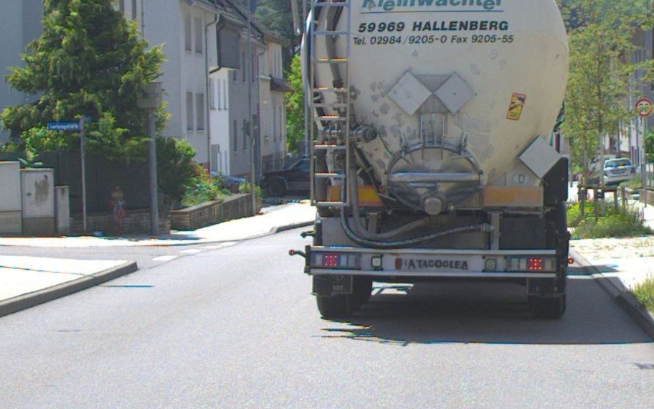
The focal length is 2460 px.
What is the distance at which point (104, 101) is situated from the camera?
52.0 meters

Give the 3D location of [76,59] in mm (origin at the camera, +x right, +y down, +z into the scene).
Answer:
(-5316, -3042, 52395)

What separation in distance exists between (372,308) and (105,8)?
97.1 ft

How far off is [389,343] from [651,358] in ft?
8.73

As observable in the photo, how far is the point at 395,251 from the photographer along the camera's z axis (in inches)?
869

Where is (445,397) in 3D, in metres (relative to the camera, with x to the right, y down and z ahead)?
(0.80, 1.29, 16.52)

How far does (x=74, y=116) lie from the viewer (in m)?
52.7

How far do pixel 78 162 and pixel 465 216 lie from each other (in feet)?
88.6

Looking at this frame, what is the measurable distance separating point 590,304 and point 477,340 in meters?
5.46

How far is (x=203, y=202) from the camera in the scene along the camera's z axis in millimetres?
61936

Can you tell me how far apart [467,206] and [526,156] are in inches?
28.8

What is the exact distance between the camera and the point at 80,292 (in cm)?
2897

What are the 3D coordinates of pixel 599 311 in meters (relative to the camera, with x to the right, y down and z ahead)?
(2.92, 1.14, 26.29)

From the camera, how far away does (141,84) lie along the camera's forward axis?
2055 inches

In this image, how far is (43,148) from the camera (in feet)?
174

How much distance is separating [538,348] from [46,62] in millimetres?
37475

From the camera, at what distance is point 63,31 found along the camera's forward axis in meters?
57.2

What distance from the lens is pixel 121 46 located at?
2105 inches
